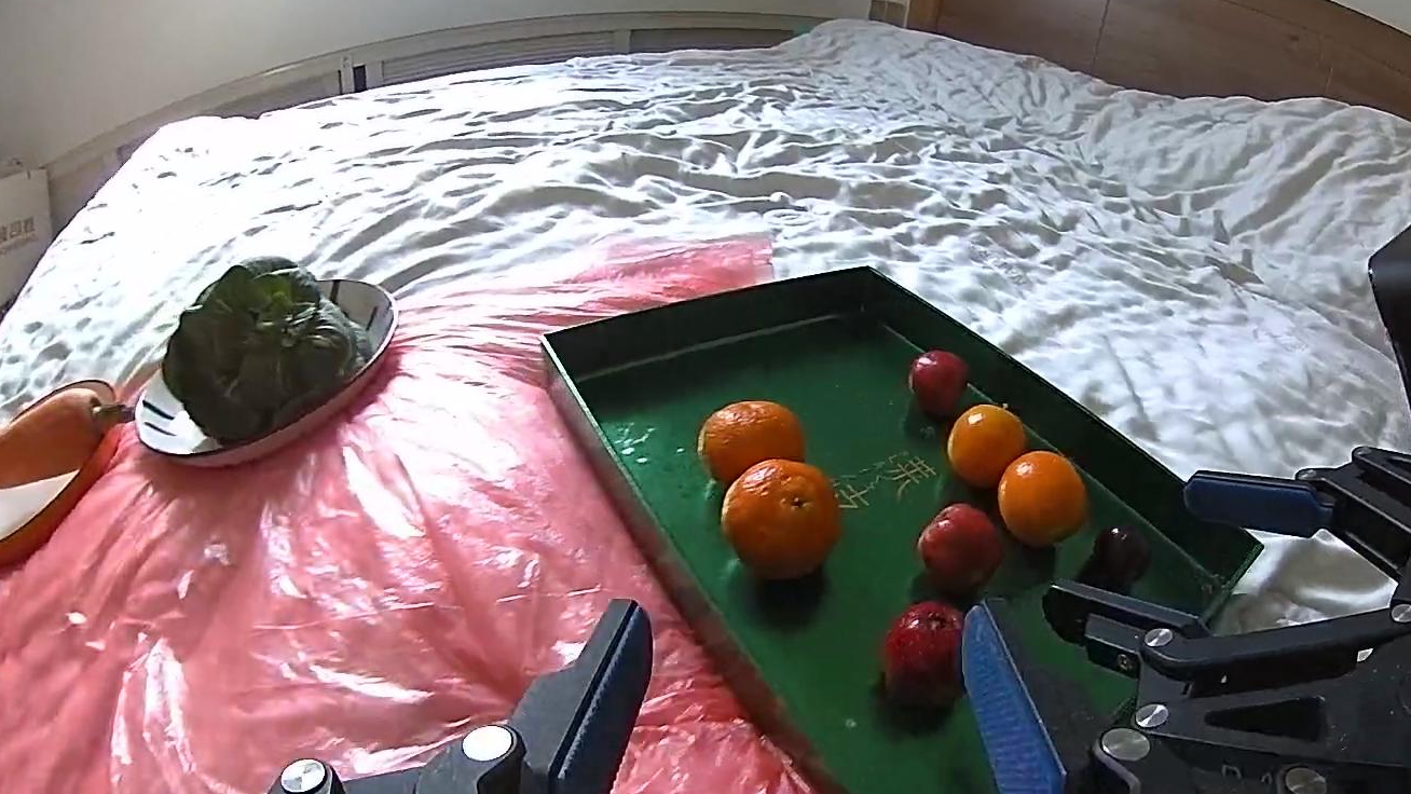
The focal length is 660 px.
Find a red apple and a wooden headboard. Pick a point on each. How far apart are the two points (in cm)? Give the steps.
Red apple: at (961, 548), depth ≈ 24.3 cm
Wooden headboard: at (1231, 28), depth ≈ 91.6 cm
Offset across the image ≈ 116.9 cm
Depth offset = 91.6 − 24.3 = 67.3 cm
Total distance = √(offset across the image² + depth offset²) = √(116.9² + 67.3²) = 134.9 cm
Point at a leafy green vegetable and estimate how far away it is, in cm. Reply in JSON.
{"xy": [255, 352], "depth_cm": 25.1}
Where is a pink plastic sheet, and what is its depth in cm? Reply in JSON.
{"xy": [260, 600], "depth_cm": 19.1}
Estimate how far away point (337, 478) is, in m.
0.24
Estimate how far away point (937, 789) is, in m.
0.19
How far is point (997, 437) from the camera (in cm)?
29.1
